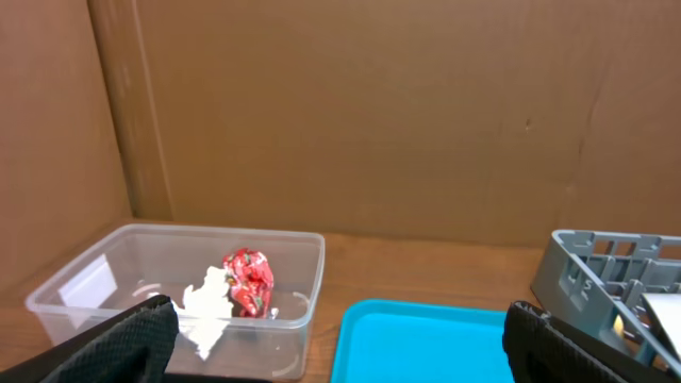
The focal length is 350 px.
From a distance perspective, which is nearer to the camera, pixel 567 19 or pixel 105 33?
pixel 567 19

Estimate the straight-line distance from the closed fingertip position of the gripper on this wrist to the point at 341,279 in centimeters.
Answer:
49.6

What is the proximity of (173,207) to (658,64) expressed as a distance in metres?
0.936

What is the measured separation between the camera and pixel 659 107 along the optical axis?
1.833 ft

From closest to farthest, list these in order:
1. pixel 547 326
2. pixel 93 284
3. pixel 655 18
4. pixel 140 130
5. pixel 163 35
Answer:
pixel 547 326, pixel 93 284, pixel 655 18, pixel 163 35, pixel 140 130

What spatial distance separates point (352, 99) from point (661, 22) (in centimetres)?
47.8

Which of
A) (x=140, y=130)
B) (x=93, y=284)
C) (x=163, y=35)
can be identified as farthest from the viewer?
(x=140, y=130)

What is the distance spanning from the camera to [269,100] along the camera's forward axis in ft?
2.110

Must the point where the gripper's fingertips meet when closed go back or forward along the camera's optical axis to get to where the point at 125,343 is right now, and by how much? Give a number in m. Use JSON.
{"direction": "back", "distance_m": 0.022}

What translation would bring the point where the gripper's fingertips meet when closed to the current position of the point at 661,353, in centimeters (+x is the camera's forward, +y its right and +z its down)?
(22.8, 30.2, 11.8)

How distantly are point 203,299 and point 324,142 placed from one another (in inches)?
13.57

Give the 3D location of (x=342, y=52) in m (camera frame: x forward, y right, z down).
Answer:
(0.590, 0.001, -0.239)

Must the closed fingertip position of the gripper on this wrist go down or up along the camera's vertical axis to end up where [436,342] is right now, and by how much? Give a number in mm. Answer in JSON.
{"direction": "down", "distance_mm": 164}

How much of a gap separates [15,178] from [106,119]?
21.5 centimetres

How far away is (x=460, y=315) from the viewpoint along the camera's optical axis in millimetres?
489

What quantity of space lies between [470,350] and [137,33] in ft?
2.495

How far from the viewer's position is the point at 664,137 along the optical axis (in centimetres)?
57.6

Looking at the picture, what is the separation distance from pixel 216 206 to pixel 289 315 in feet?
1.174

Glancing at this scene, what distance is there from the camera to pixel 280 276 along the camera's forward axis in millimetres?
534

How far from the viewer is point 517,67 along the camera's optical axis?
1.840 feet

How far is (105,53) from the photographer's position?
2.162 feet

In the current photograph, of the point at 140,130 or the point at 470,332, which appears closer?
the point at 470,332

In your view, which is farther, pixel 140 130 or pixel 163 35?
pixel 140 130

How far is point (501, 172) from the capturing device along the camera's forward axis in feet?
2.078

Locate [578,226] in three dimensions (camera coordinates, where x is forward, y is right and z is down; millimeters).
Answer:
(655, 453, 64)

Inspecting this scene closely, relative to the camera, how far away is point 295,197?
714 mm

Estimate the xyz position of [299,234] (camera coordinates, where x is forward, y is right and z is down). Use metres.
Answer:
(0.514, -0.062, 0.062)
